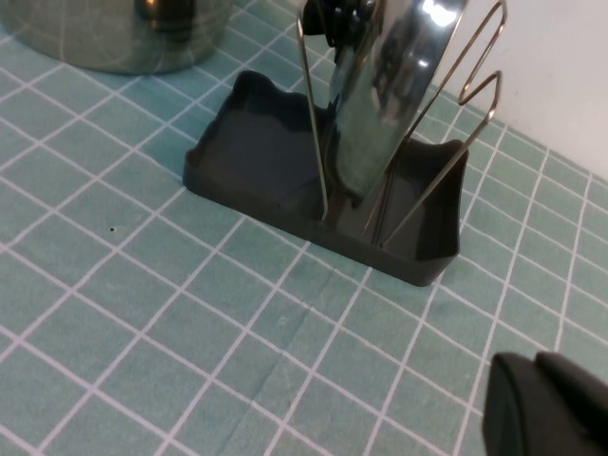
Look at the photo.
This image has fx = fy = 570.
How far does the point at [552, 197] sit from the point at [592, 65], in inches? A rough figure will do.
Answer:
I get 5 in.
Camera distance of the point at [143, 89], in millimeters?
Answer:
Roughly 468 mm from the viewpoint.
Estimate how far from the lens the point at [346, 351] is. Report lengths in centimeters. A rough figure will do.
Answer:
38 cm, roughly.
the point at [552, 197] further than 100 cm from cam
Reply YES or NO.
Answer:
NO.
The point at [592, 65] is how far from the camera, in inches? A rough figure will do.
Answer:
21 in or so.
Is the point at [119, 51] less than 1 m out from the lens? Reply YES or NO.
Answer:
YES.
